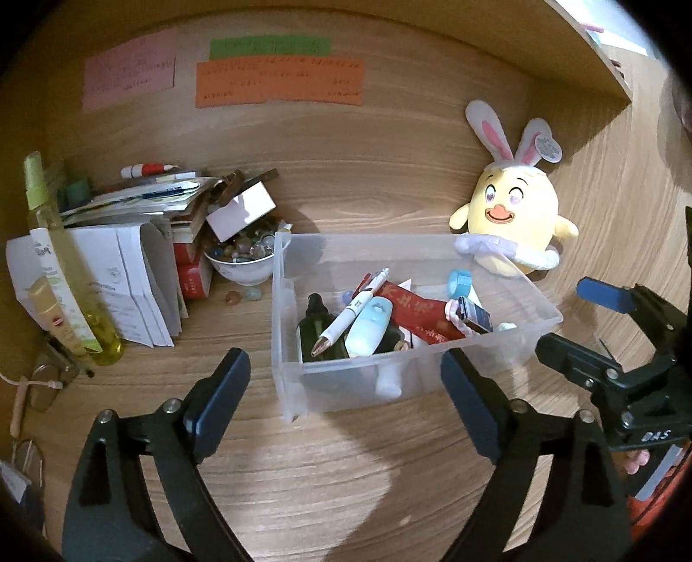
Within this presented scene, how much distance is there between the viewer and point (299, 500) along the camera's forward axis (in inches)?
5.20

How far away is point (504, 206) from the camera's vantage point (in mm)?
316

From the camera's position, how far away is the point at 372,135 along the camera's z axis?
0.32 m

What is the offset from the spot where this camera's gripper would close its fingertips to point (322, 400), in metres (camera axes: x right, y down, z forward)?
(-0.016, 0.050, 0.042)

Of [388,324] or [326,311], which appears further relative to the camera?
[326,311]

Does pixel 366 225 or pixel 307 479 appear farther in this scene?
pixel 366 225

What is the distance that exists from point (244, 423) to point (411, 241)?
24.9 cm

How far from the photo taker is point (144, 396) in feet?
0.57

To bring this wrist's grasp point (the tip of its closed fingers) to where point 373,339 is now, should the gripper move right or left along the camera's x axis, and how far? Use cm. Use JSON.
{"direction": "right", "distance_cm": 2.1}

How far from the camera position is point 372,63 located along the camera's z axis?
0.26 metres

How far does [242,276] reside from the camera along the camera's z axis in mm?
278

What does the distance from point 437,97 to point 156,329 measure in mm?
456

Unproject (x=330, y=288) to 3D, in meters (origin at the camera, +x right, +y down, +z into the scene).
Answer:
(-0.017, 0.010, 0.312)

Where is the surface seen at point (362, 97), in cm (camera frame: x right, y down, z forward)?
(2.3, -23.7, 28.7)

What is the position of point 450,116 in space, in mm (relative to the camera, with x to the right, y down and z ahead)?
(159, -248, 327)

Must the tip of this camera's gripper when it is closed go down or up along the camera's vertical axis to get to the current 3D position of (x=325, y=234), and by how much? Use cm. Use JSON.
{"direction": "up", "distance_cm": 8.0}

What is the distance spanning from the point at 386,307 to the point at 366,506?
16.3 cm

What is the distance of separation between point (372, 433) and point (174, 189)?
0.27 meters

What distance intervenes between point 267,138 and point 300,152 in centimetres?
4.7

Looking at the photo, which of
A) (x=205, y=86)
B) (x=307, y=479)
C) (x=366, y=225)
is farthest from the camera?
(x=366, y=225)

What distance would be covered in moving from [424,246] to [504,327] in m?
0.13

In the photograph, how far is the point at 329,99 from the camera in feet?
0.92

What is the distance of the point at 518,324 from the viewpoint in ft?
0.83

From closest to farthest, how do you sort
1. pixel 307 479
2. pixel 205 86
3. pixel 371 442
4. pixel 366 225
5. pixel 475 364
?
pixel 307 479
pixel 371 442
pixel 475 364
pixel 205 86
pixel 366 225

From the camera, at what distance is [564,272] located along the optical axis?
1.094 ft

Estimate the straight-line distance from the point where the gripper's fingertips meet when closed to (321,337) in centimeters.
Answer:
6.0

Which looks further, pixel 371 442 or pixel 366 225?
pixel 366 225
